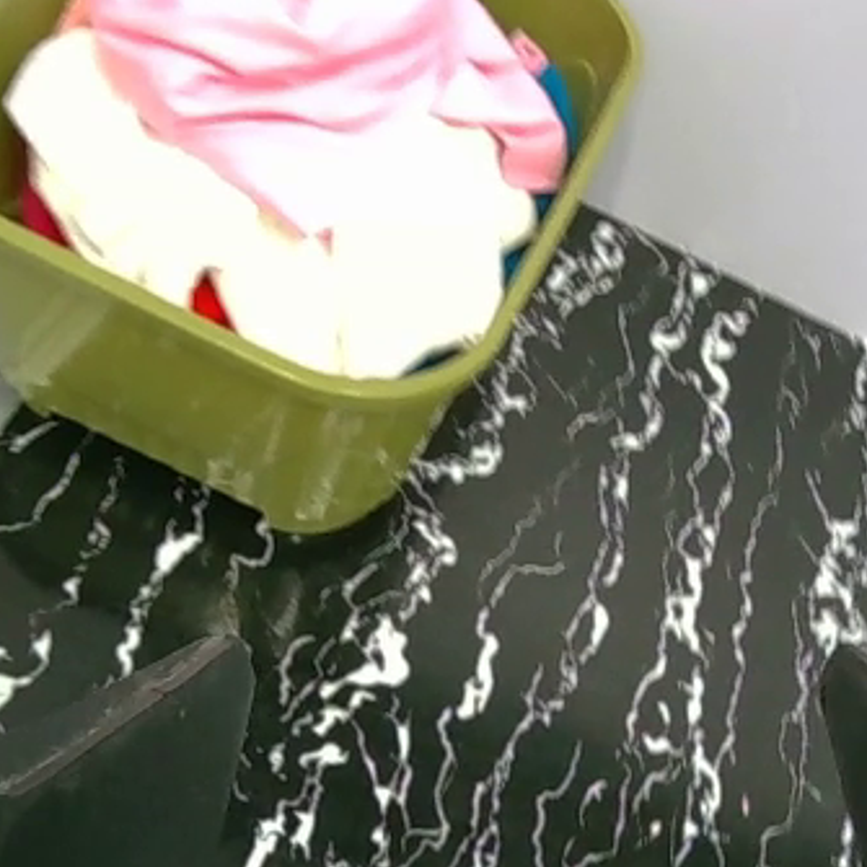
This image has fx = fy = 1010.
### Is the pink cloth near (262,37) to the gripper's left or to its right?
Left.

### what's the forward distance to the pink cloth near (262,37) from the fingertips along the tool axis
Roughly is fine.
38 cm.

